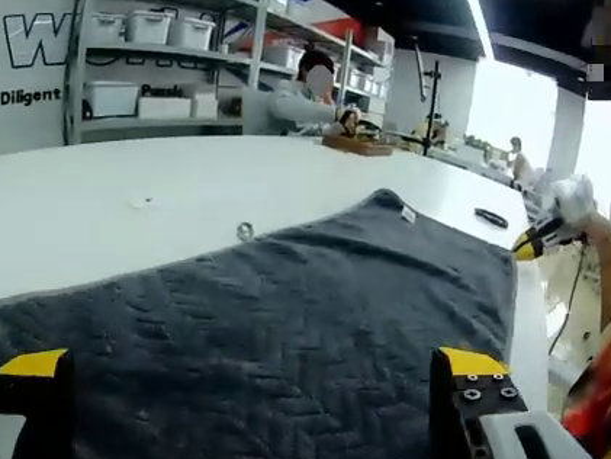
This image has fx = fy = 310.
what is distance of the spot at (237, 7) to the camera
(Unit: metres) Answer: Around 2.34 meters.
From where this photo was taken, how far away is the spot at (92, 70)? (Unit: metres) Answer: Around 1.81 meters.
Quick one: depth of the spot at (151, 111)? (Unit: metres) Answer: Around 2.05 meters.
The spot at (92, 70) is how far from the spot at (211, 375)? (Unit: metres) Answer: Around 2.71 meters.
